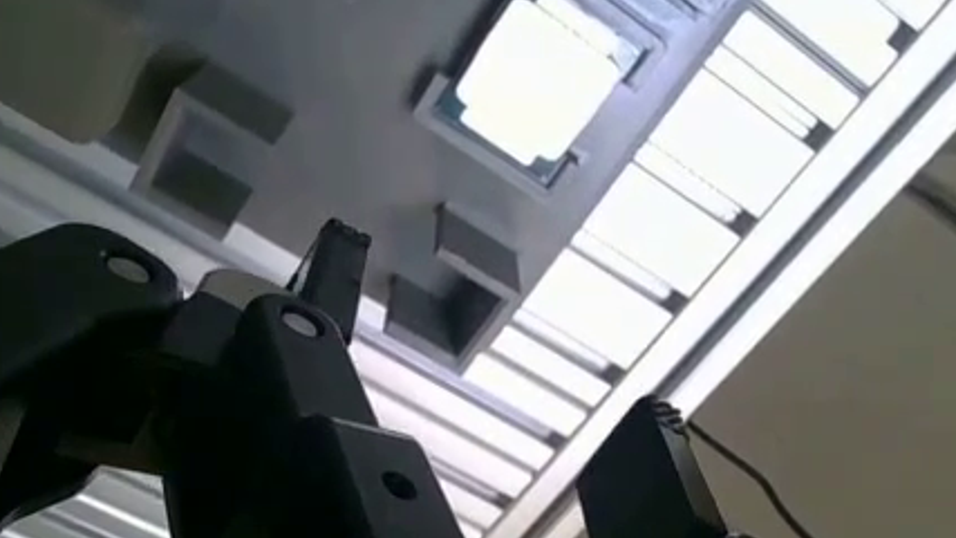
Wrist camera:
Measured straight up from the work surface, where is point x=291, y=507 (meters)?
Its height is 0.244 metres.
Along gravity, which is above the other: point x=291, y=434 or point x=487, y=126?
It's point x=291, y=434.
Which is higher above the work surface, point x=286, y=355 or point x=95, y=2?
It's point x=286, y=355.
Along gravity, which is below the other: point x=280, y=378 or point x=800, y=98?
Point x=800, y=98 is lower.
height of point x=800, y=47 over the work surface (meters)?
It's 0.000 metres up.
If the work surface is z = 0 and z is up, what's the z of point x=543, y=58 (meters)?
It's 0.021 metres up.
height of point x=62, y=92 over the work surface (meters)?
It's 0.143 metres up.
